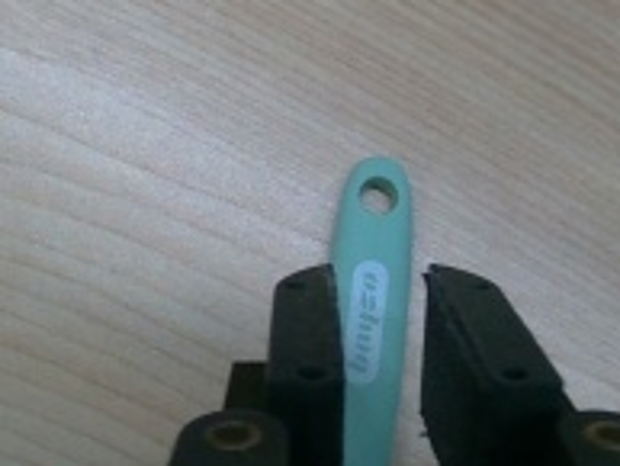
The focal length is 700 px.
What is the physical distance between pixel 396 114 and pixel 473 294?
0.069m

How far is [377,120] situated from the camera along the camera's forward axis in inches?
6.03

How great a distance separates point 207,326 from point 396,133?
0.058 metres

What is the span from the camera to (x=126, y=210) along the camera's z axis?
14.8 centimetres

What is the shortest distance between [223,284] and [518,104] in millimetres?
75

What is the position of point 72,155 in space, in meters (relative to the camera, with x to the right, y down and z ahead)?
(-0.050, -0.016, 0.150)

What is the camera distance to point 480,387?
7.5 cm

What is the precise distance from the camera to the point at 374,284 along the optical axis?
142mm

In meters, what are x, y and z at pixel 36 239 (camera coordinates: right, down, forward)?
(-0.057, 0.001, 0.147)

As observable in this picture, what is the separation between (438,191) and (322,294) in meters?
0.065

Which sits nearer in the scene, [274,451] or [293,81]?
[274,451]

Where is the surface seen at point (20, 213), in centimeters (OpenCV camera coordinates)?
(-6.1, -0.4, 14.8)

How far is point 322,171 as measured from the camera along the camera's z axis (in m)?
0.151

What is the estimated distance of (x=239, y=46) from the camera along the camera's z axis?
0.155m

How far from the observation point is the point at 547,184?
0.152 m

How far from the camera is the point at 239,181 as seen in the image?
0.493 ft

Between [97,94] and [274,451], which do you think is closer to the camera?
[274,451]

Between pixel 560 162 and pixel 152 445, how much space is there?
0.106 meters

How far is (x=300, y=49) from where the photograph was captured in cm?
15.5

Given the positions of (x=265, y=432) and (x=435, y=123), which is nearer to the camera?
(x=265, y=432)

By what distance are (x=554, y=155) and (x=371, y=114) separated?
0.135 ft
